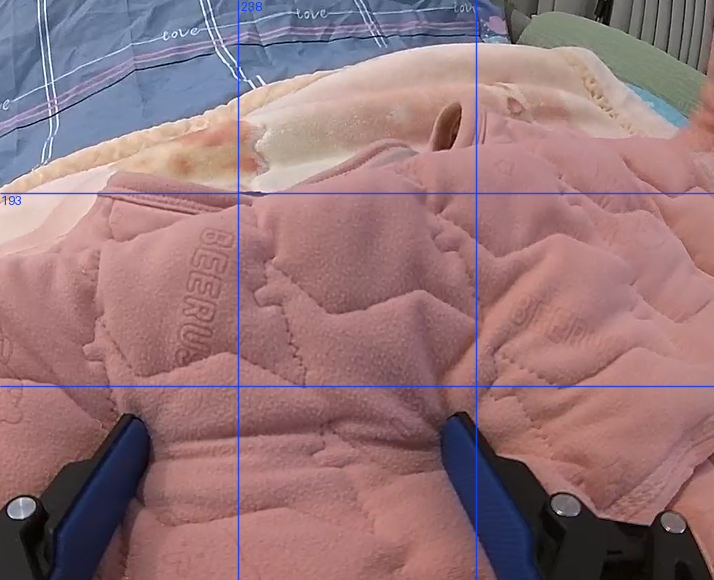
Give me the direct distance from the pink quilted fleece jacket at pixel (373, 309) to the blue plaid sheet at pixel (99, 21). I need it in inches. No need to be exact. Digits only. 32
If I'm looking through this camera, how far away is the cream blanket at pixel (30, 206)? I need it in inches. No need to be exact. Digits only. 13
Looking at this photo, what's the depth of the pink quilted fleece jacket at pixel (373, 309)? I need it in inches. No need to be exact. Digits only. 5
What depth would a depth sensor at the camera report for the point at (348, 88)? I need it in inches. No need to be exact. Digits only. 16
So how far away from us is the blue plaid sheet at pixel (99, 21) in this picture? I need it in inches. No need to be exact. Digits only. 22
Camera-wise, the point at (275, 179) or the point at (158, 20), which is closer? point at (275, 179)
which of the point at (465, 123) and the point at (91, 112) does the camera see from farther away point at (91, 112)
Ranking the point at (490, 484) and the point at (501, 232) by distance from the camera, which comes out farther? point at (501, 232)
